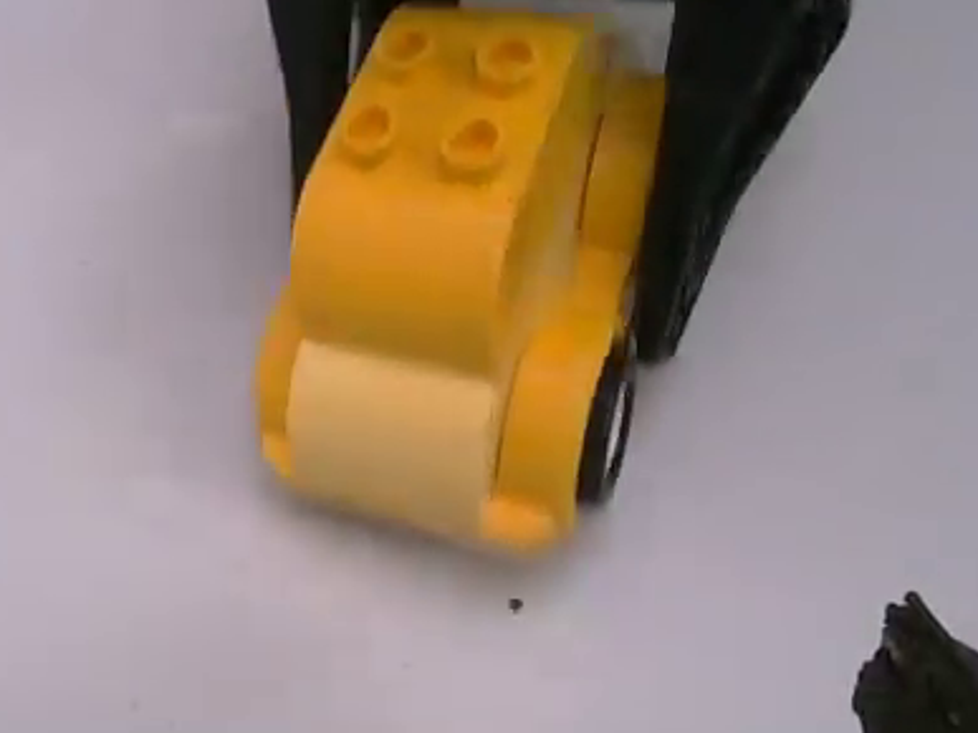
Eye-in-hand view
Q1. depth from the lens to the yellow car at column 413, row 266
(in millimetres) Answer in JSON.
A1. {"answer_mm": 136}

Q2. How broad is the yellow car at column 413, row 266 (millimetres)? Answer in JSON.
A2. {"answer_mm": 55}

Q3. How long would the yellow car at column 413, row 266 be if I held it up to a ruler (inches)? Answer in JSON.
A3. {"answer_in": 3.2}

